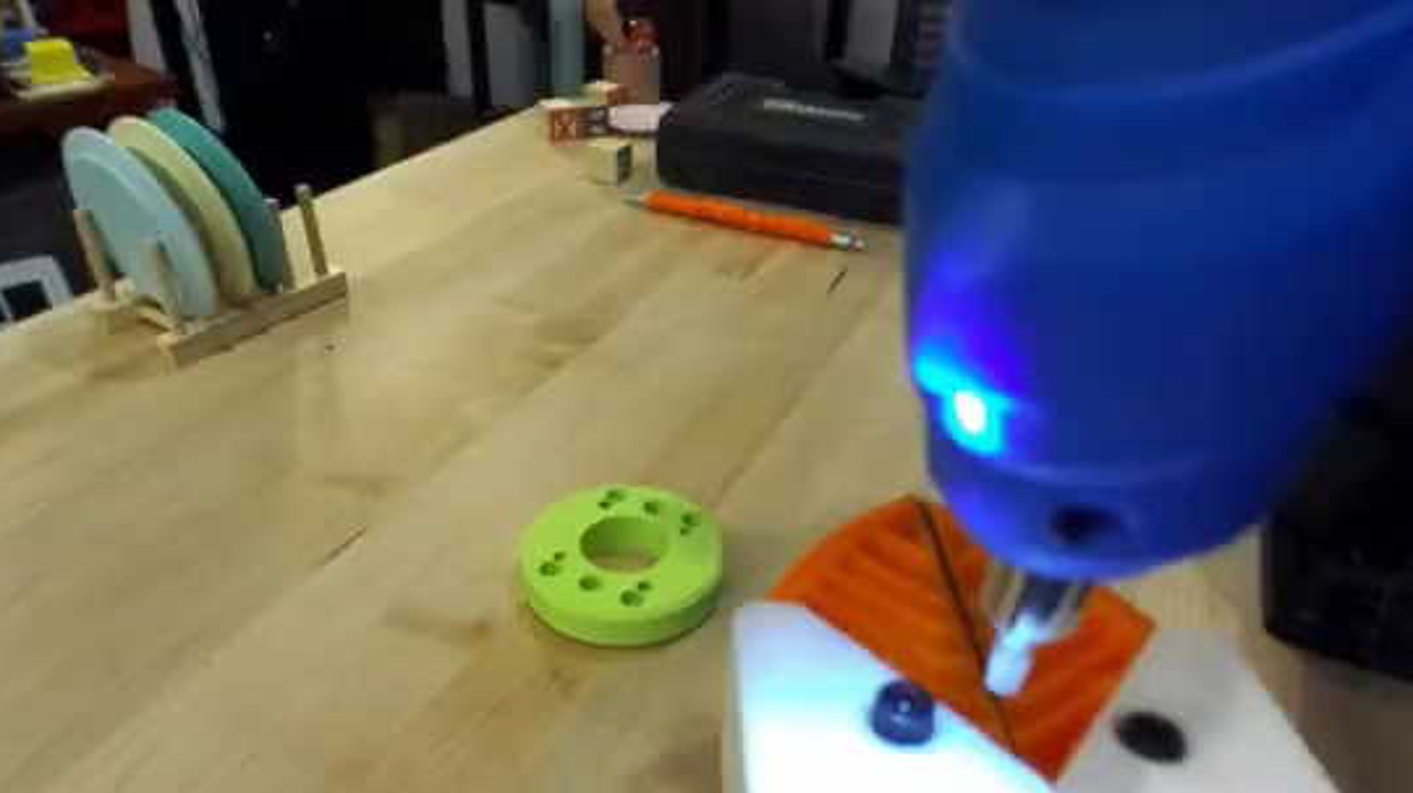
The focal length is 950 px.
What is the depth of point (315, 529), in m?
0.441
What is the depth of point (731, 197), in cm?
80.7
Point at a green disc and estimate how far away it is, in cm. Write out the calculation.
Location: (624, 548)
Endpoints: (519, 565), (720, 565)
Apparent size = 720 - 519 = 201 px
Actual size ≈ 8.5 cm
Distance from the camera = focal length * actual size / apparent size = 950 * 8.5 / 201 = 40.2 cm
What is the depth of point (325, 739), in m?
0.348
